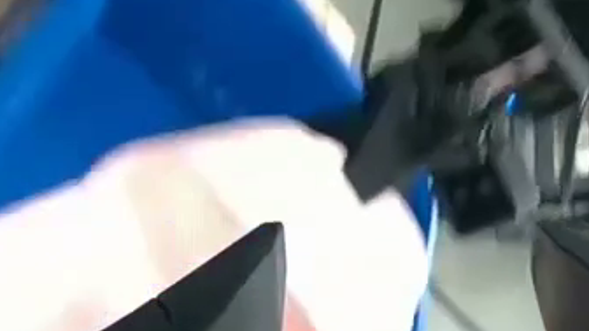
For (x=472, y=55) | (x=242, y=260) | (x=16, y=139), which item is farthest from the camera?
(x=16, y=139)

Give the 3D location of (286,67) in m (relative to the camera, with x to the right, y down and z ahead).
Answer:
(-0.006, -0.093, 0.544)

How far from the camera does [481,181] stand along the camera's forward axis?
0.325 metres

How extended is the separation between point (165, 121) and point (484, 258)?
132.02 inches

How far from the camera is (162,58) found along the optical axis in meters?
0.574

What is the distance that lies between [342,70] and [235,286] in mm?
470

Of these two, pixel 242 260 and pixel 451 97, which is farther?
pixel 451 97

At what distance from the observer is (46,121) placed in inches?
20.71

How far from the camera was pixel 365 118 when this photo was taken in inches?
11.34

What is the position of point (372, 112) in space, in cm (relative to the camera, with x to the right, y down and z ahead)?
(4.0, -2.7, 28.6)

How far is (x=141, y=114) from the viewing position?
1.974 feet

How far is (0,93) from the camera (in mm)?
282

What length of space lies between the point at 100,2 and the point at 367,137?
0.580ft

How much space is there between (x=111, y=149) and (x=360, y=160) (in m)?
0.355

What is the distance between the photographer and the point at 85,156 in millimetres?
547

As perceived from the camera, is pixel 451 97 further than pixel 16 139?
No

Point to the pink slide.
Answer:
(74, 291)

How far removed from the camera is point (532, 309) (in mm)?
4046
